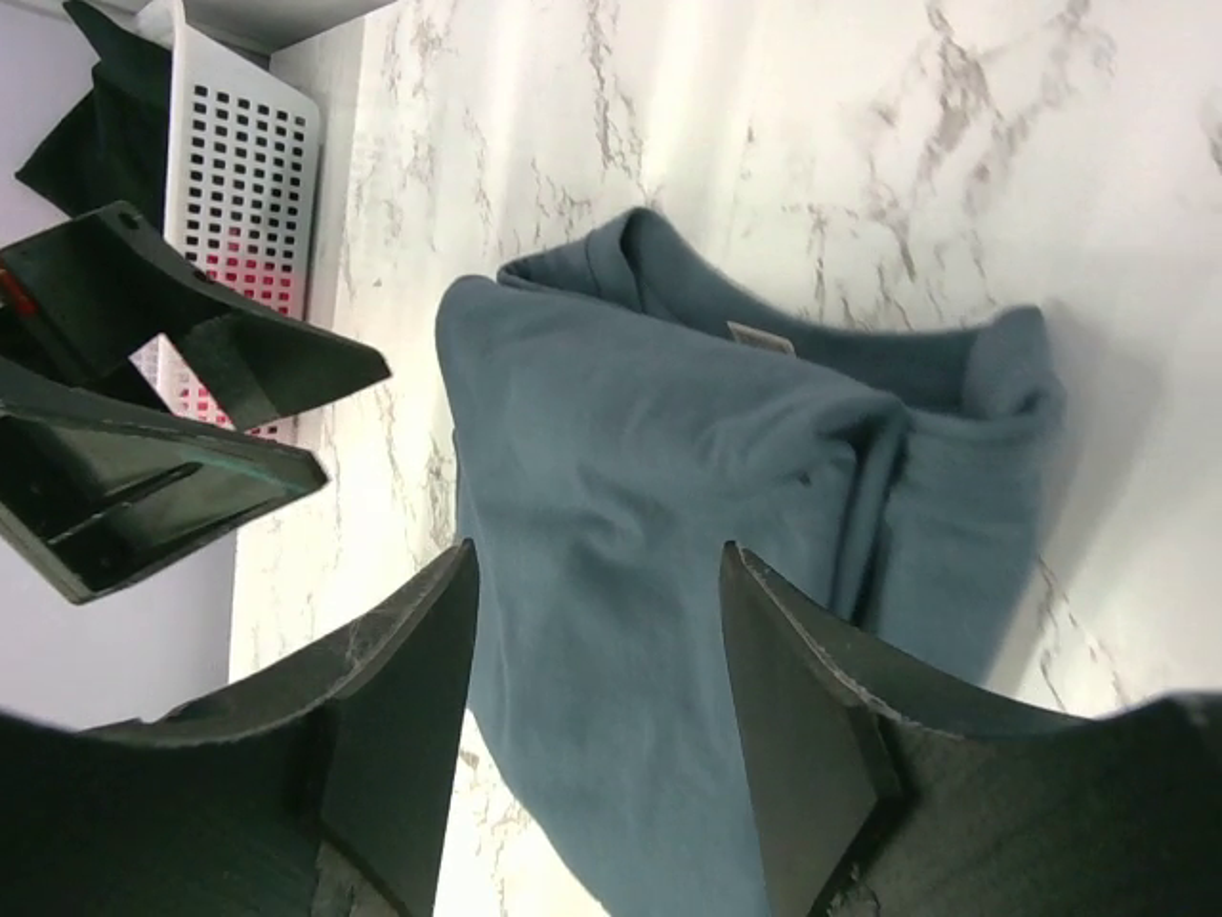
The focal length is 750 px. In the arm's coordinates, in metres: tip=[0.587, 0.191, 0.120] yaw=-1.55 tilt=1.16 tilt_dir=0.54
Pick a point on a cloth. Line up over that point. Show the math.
Cloth: at (631, 440)
Where the gripper would land: (867, 542)
Gap right in the image ~ -0.037 m
Gap up in the image ~ 0.030 m
Image right, in the arm's axes = (cos(yaw), sin(yaw)) = (cos(-1.55), sin(-1.55)) = (0.021, -1.000)
Image up, in the arm's axes = (-sin(yaw), cos(yaw)) = (1.000, 0.021)
Move = gap right * image right + gap up * image up = -0.037 * (0.021, -1.000) + 0.030 * (1.000, 0.021) = (0.029, 0.038) m
New position = tip + move = (0.587, 0.191) + (0.029, 0.038) = (0.616, 0.229) m
Length of the move = sqrt(0.029**2 + 0.038**2) = 0.048 m
Lined up before moving (within 0.02 m)? 0.048 >= 0.02, so no
